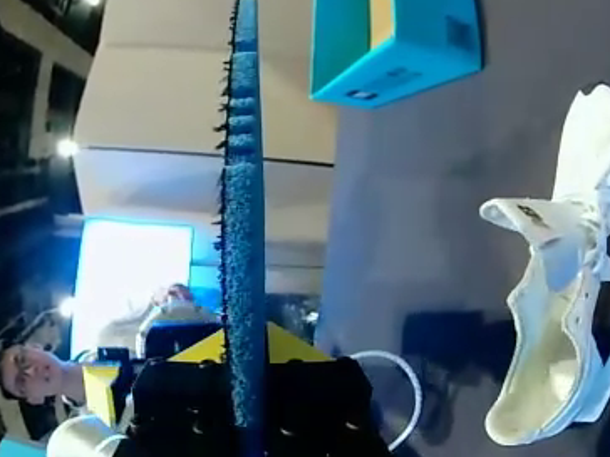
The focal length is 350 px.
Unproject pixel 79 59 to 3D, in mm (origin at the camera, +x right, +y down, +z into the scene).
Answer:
(-3422, -2590, 4161)

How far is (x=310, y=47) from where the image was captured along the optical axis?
1860mm

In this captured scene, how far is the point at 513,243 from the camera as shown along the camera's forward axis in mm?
356

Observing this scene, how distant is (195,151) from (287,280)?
3.481 ft

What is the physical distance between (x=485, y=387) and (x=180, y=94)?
1867 mm

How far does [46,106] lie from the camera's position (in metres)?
3.789

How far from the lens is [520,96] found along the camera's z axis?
334 mm

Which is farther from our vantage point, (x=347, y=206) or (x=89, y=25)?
(x=89, y=25)

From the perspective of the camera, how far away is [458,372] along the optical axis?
42.2 centimetres

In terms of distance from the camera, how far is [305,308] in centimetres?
239.2

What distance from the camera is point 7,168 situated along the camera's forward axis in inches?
131.25

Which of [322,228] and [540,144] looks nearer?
[540,144]

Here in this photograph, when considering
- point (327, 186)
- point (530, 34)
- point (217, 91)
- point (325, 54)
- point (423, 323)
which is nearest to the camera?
point (530, 34)

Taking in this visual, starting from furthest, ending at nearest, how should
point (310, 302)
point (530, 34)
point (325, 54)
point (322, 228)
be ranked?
point (310, 302)
point (322, 228)
point (325, 54)
point (530, 34)

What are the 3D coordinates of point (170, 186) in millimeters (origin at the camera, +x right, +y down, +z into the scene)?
(-736, -225, 1823)

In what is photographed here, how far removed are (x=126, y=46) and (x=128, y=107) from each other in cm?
44.0

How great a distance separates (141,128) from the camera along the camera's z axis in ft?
5.417

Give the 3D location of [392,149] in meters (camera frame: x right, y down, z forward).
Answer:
(0.170, -0.146, 0.647)

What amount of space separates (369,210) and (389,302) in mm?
205

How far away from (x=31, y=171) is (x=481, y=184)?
17.436 ft

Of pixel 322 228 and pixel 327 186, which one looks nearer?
pixel 327 186

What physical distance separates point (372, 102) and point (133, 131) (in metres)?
1.445

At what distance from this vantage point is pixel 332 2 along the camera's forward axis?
66.3cm
